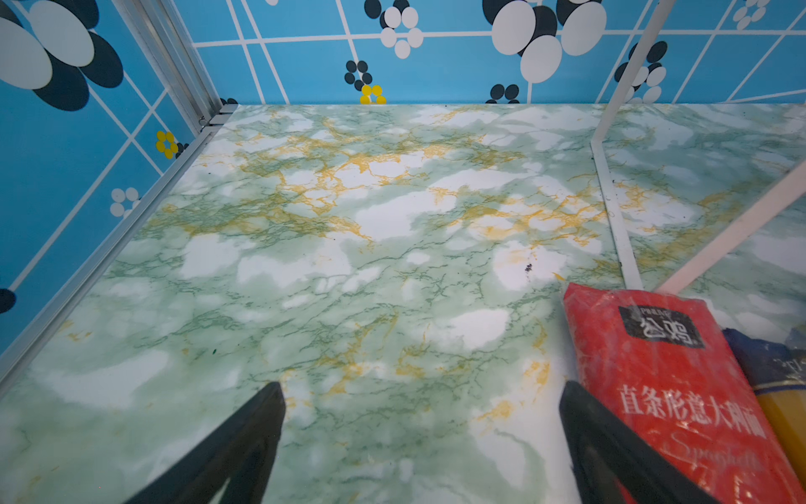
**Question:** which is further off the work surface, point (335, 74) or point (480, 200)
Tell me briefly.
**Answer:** Point (335, 74) is higher.

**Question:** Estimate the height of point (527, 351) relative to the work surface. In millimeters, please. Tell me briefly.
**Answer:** It's 0 mm up.

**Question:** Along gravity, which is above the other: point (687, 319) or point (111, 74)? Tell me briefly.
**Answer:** Point (111, 74) is higher.

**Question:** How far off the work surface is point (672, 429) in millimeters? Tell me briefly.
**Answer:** Its height is 33 mm.

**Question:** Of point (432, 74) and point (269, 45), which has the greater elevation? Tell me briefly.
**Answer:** Point (269, 45) is higher.

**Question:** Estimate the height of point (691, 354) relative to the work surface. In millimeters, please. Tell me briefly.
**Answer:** Its height is 33 mm.

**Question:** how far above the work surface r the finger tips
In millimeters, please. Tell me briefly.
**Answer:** The tips are 75 mm up.

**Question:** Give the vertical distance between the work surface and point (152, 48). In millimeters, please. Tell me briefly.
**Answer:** It's 60 mm up.

